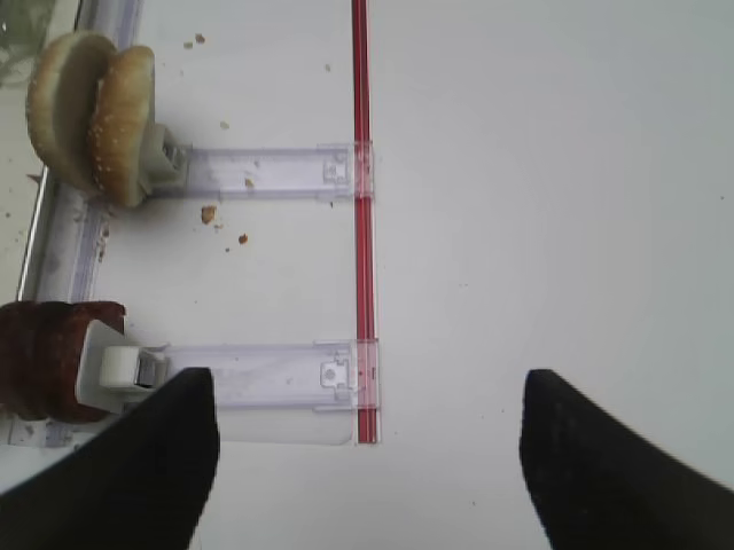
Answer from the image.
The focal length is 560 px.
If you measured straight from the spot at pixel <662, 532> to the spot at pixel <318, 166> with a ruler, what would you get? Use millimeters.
Approx. 313 millimeters.
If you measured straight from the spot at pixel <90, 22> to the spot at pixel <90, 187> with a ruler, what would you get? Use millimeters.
Approx. 169 millimeters.
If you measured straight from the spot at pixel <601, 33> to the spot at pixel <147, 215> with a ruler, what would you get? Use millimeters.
Approx. 336 millimeters.
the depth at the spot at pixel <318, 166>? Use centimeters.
Approx. 35.9 centimeters.
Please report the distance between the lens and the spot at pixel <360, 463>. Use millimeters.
Approx. 295 millimeters.
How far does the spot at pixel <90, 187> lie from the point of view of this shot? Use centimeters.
Approx. 30.0 centimeters.
